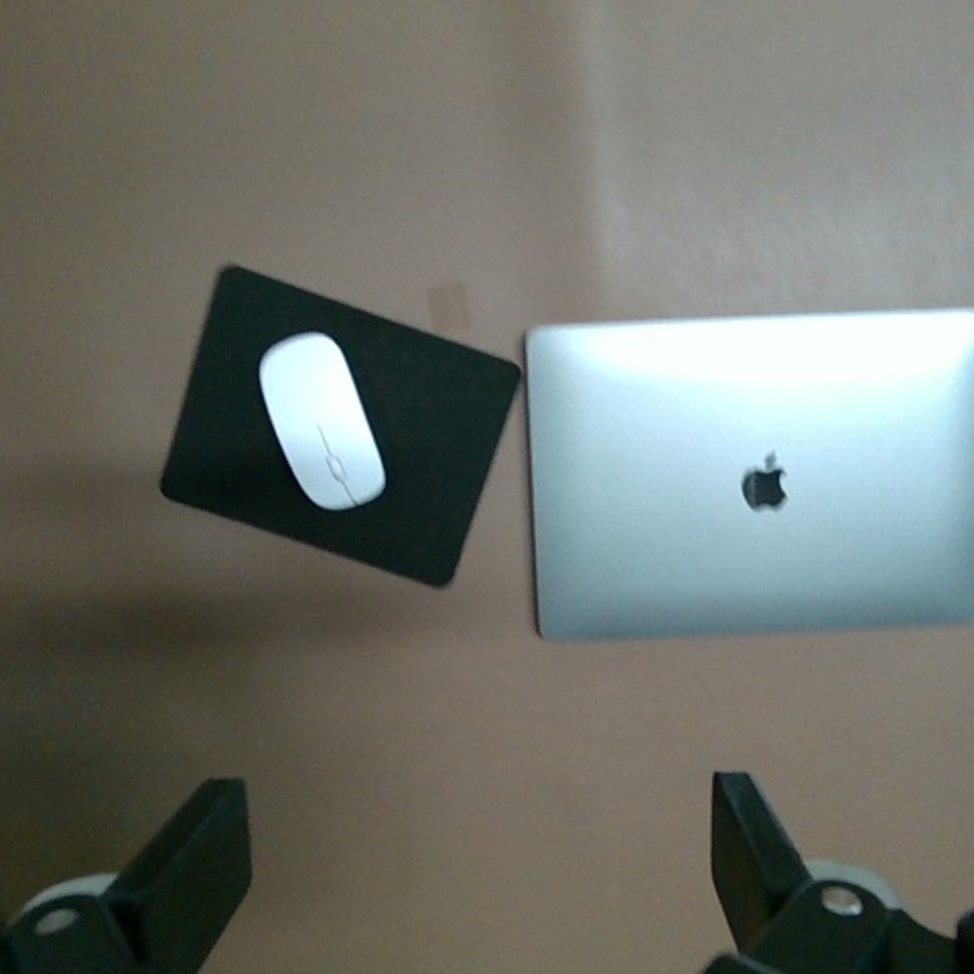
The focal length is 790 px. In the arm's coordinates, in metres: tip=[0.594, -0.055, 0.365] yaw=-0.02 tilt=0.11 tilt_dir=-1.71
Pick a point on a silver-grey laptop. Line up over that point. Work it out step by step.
Silver-grey laptop: pixel (745, 475)
Spot straight below the gripper: (525, 481)
Gap right in the image ≈ 0.145 m
Gap up in the image ≈ 0.003 m
Image right, in the arm's axes = (cos(yaw), sin(yaw)) = (cos(-0.02), sin(-0.02)) = (1.000, -0.020)
Image up, in the arm's axes = (-sin(yaw), cos(yaw)) = (0.020, 1.000)
Move = gap right · image right + gap up · image up = 0.145 · (1.000, -0.020) + 0.003 · (0.020, 1.000) = (0.145, 0.000) m
Target = tip + move = (0.594, -0.055) + (0.145, 0.000) = (0.739, -0.055) m
Distance to move = √(0.145² + 0.000²) = 0.145 m
Lined up to begin with (within 0.02 m)? 0.145 ≥ 0.02, so no
